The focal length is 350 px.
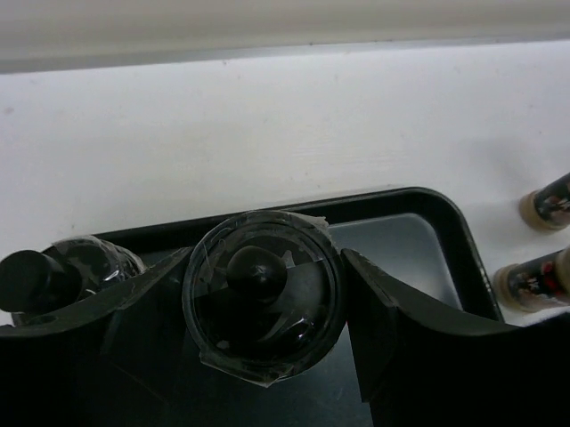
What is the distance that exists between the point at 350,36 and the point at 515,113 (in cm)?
19.6

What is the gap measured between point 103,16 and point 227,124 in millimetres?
164

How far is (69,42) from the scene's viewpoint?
35.9 centimetres

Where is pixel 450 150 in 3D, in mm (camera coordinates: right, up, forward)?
(167, 66, 335)

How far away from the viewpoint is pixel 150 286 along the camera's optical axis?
9.2cm

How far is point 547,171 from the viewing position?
1.086ft

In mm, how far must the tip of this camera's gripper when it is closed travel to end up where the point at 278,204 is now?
161

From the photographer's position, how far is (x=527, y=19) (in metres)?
0.406

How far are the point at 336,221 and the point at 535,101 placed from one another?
0.261 m

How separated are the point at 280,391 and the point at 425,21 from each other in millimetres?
415

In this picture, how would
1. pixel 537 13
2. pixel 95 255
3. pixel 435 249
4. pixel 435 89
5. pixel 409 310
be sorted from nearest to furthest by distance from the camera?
pixel 409 310 < pixel 95 255 < pixel 435 249 < pixel 435 89 < pixel 537 13

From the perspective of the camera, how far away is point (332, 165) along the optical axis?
1.063 feet

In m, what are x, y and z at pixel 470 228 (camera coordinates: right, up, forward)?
(0.171, -0.009, 0.307)

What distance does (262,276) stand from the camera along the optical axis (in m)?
0.116

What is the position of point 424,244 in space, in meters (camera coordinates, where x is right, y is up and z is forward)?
(0.126, -0.022, 0.299)

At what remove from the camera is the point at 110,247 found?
177 millimetres

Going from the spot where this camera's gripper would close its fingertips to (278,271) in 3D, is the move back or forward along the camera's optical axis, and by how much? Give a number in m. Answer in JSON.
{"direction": "back", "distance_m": 0.032}

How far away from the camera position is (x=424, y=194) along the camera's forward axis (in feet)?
0.958

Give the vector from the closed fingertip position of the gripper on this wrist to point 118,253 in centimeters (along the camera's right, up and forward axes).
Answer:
(-7.7, -0.2, 2.7)

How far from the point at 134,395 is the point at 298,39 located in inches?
15.91

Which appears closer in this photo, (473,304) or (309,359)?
(309,359)

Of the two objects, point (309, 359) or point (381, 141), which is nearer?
point (309, 359)

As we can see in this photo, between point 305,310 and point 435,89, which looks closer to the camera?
point 305,310

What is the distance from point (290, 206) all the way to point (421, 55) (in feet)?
0.800

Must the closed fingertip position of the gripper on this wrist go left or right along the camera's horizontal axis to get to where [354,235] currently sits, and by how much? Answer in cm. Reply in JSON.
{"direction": "right", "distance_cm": 7.0}

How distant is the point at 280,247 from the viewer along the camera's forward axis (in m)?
0.131

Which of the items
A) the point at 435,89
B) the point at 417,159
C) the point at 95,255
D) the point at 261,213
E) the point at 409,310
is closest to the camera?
the point at 409,310
